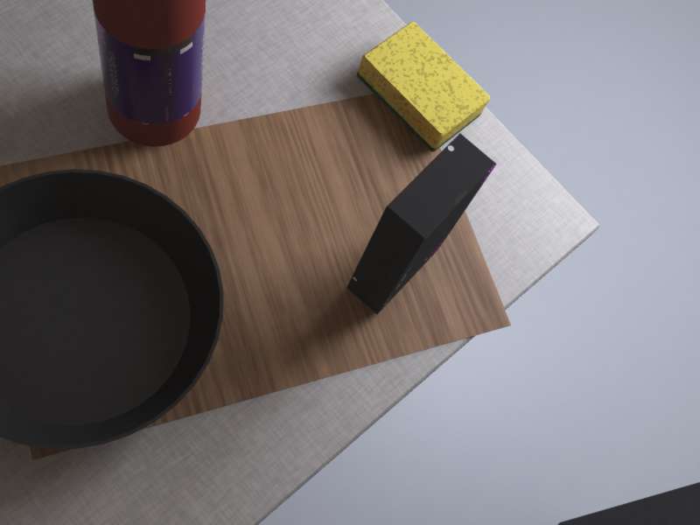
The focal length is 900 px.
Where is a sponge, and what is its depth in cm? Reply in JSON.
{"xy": [422, 86], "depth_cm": 88.2}
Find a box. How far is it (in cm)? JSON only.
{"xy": [419, 221], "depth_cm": 66.7}
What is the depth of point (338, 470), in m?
1.414
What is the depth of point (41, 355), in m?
0.750
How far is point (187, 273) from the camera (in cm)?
79.1
